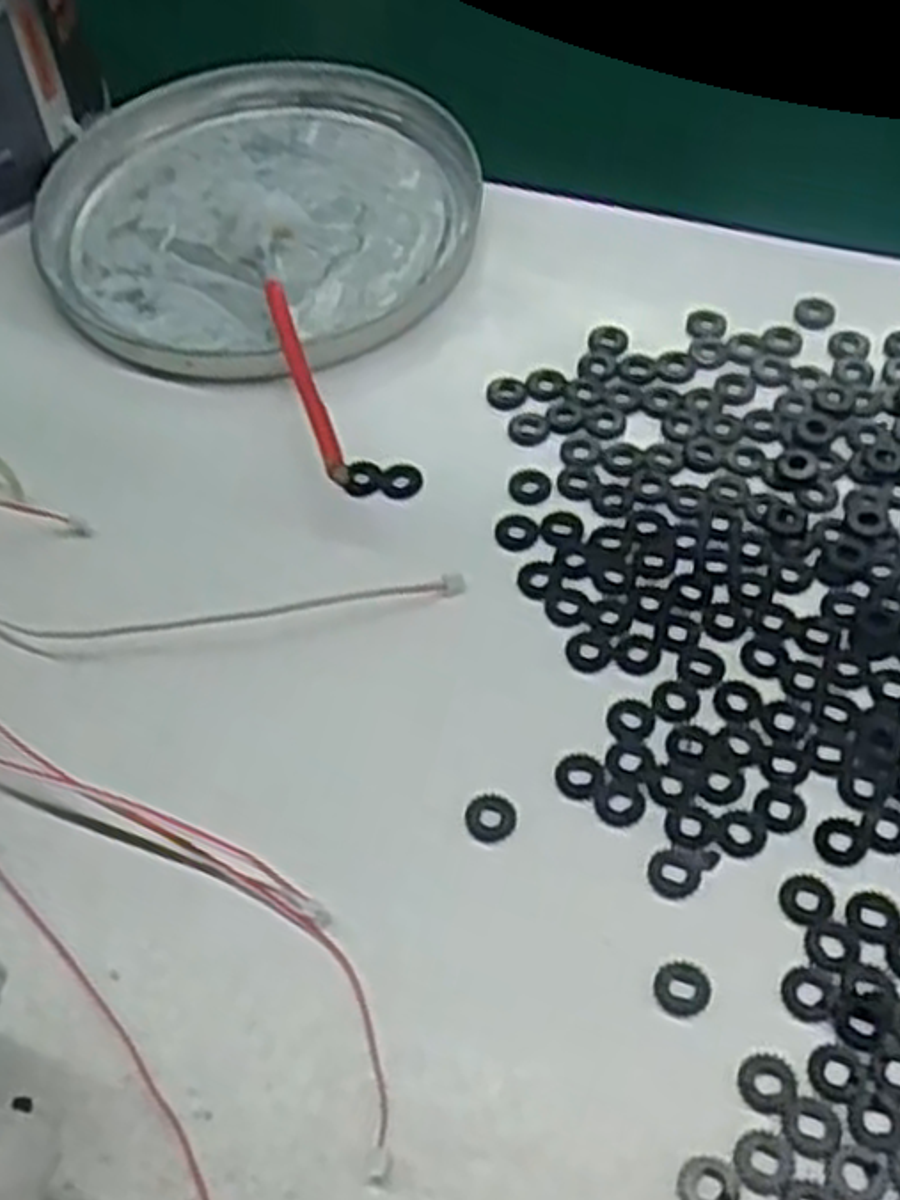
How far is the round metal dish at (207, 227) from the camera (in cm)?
39.4
